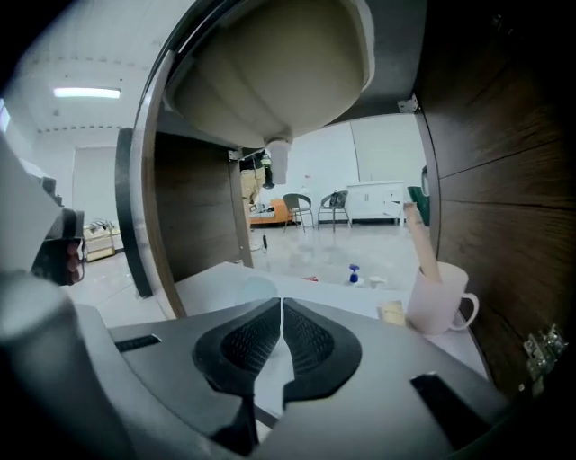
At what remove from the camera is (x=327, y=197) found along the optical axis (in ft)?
8.31

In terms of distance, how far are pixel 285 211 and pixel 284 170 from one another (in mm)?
2896

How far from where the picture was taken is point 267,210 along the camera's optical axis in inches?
134.91

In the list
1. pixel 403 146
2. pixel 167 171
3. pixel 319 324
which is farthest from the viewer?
pixel 403 146

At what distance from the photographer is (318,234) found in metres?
2.13

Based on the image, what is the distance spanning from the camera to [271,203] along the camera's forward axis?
3.60 m

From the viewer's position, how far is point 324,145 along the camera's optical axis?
2.85 m

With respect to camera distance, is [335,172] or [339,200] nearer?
[339,200]

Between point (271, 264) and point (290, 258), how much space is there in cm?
19.8

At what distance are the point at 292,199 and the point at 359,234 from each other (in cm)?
121.3

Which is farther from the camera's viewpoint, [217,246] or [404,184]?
[404,184]

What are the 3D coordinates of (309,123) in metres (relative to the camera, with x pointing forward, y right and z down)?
(0.247, 0.047, -0.232)

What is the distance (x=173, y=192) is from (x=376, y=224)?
2.94m

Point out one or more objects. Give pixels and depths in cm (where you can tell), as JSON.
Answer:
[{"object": "pale mug", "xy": [436, 300]}, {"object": "white cupboard floor", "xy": [315, 269], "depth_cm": 94.5}, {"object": "sink basin", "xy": [269, 63]}, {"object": "wooden stick", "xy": [419, 239]}, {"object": "wooden side wall", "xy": [504, 225]}]

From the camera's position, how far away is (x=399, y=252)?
3.229 ft

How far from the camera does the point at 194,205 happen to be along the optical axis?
1.452ft

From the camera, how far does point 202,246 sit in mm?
466

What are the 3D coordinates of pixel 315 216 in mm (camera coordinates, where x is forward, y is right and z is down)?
(3191, 669, -335)
